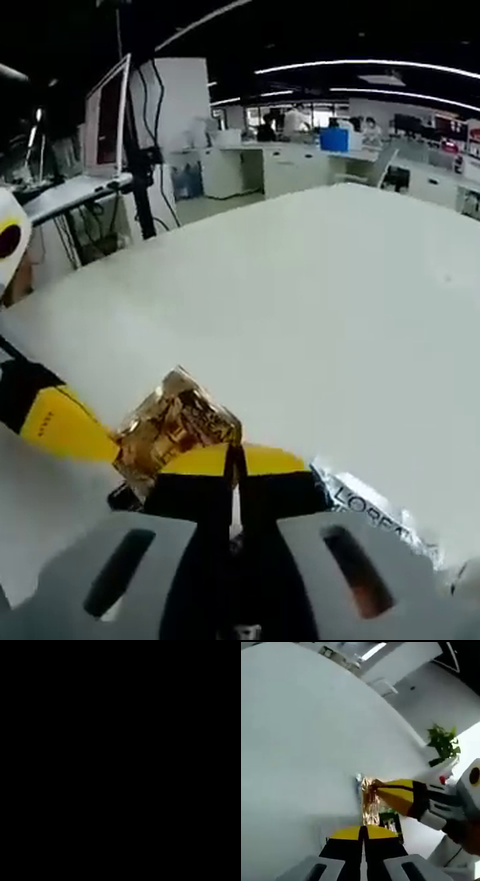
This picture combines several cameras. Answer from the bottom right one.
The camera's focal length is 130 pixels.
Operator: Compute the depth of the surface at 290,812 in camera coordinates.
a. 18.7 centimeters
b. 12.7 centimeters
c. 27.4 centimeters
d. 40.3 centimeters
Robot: b. 12.7 centimeters
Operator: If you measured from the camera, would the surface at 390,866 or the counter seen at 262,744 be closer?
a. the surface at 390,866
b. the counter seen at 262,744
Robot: a. the surface at 390,866
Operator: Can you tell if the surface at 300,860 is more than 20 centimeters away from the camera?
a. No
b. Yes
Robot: a. No
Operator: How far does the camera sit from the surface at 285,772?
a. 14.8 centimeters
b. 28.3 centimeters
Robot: a. 14.8 centimeters
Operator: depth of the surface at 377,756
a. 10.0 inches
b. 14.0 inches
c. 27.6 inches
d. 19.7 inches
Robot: b. 14.0 inches
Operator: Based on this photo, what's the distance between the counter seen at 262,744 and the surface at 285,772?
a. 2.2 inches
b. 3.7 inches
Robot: a. 2.2 inches
